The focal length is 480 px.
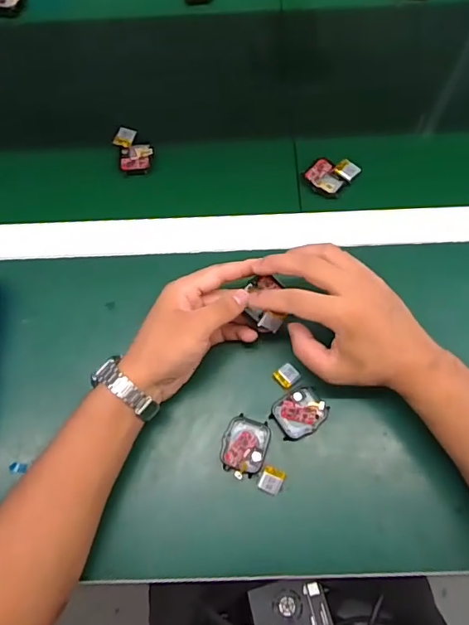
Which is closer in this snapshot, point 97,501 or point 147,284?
point 97,501

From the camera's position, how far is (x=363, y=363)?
1.203ft

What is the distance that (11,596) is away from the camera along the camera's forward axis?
0.33 meters

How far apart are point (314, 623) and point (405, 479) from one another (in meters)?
0.18

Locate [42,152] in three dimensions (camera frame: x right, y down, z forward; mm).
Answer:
(-281, -234, 705)

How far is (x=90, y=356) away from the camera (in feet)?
1.53

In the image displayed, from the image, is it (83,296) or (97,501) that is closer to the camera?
(97,501)

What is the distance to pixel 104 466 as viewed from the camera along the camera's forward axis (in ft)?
1.23

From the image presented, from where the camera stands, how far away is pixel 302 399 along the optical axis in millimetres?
427

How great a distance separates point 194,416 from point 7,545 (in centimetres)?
17.1

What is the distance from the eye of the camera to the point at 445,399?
36.9 centimetres

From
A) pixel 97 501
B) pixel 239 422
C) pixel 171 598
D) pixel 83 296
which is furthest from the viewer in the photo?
pixel 171 598

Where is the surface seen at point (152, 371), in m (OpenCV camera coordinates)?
(-0.064, 0.046, 0.376)

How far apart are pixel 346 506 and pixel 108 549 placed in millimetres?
200

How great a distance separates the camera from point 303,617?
0.46 m

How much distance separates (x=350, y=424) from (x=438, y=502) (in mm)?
91

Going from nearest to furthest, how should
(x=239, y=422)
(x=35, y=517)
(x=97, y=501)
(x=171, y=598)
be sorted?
(x=35, y=517), (x=97, y=501), (x=239, y=422), (x=171, y=598)

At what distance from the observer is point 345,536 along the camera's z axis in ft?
1.31

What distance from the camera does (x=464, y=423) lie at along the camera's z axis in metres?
0.36

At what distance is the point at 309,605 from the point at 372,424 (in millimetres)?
198

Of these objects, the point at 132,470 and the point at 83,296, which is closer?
the point at 132,470

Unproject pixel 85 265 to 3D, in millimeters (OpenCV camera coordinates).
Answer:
(-147, -46, 475)

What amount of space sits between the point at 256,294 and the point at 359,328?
0.281 ft
